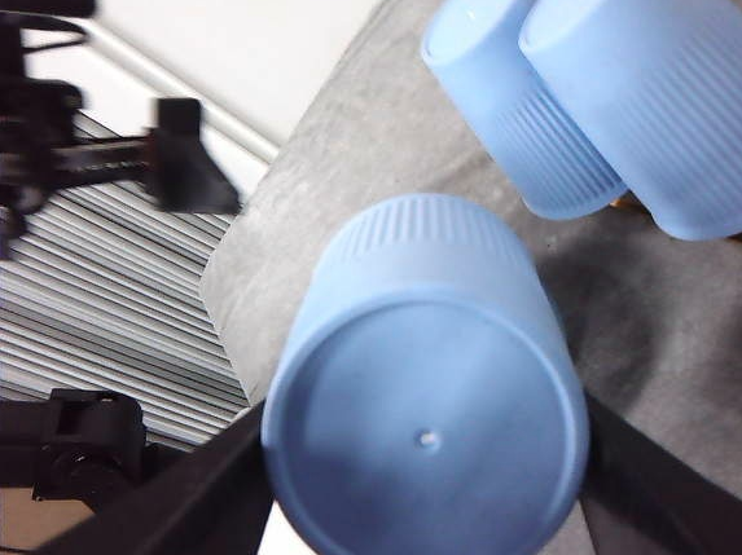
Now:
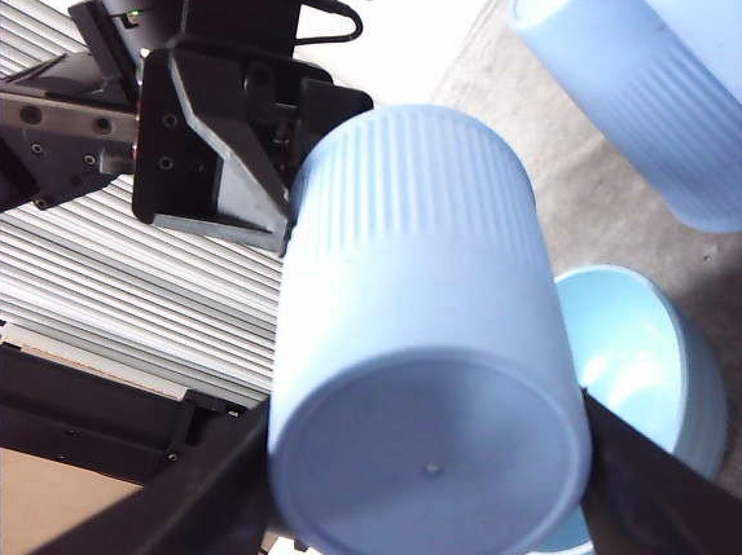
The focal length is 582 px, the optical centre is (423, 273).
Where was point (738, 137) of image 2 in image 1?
[575, 152]
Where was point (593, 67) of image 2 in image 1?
[484, 95]
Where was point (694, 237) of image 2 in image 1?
[540, 231]
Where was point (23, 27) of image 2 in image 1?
out of view
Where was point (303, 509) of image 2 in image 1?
moved
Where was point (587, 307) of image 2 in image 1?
hidden
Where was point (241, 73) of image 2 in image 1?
moved
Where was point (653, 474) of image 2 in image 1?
on the gripper
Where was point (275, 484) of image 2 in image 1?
on the gripper
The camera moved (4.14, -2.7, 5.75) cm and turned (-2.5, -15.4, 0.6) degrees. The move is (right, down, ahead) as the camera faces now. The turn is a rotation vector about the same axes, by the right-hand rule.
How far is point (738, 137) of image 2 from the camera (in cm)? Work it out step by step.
Match in image 1: (575, 152)
Lens distortion: small
Without the rotation = (575, 152) rotated by (2.5, 15.4, -0.6) degrees = (761, 106)
Shift in y = 106 - 137 = -31 px
Pixels from centre = 106 - 273 = -167 px
Depth = (focal length * move down - pixels from centre * move ahead) / shift = (582 * (-2.7) - (-167) * 5.75) / (-31) = (-1571.4 - (-960.25)) / (-31) = -611.15 / (-31) = 19.7 cm
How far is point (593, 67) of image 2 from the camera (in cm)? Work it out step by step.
Match in image 1: (484, 95)
Lens distortion: small
Without the rotation = (484, 95) rotated by (2.5, 15.4, -0.6) degrees = (651, 52)
Shift in x = 651 - 593 = 58 px
Pixels from centre = 651 - 423 = 228 px
Depth = (focal length * move right - pixels from centre * move ahead) / shift = (582 * 4.14 - 228 * 5.75) / 58 = (2409.48 - 1311) / 58 = 1098.48 / 58 = 18.9 cm
